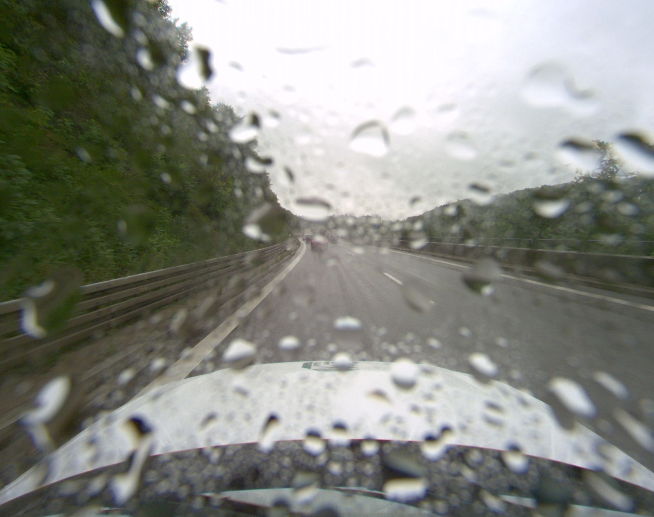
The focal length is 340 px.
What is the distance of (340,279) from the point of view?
1199cm

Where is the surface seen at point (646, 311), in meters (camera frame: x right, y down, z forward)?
(6.02, 0.98, 6.56)

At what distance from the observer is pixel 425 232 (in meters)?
42.4

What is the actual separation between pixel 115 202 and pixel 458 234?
3532cm

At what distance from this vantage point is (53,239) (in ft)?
21.9

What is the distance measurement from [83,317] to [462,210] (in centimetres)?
4261

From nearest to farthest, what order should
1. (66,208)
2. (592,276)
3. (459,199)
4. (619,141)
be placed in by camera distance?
(66,208) → (592,276) → (619,141) → (459,199)

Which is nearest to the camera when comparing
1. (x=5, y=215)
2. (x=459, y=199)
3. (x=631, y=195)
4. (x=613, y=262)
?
(x=5, y=215)

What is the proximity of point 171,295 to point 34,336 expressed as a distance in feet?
9.98

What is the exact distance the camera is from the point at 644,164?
19.0m

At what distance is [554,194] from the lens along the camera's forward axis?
23116 mm

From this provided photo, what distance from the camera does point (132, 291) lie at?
214 inches

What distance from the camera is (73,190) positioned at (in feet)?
26.6

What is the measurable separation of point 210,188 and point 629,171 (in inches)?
933

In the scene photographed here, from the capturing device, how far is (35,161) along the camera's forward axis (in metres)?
8.09

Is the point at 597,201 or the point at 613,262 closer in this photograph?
the point at 613,262

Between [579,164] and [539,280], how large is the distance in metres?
14.1

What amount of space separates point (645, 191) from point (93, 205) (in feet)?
86.6

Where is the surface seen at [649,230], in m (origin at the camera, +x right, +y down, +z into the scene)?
(14.66, -1.28, 15.57)

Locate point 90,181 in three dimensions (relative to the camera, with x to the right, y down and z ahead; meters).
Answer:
(-6.17, -1.97, 8.69)

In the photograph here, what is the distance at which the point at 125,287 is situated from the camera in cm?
512

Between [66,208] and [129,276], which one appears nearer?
[129,276]

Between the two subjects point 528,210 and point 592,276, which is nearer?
point 592,276
